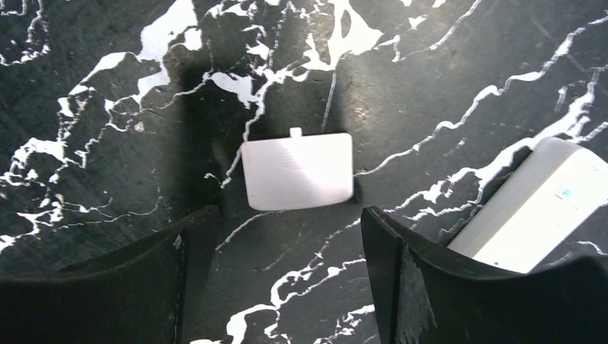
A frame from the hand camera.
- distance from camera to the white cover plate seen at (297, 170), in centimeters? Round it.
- roughly 14 cm
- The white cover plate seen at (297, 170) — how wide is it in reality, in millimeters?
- roughly 50 mm
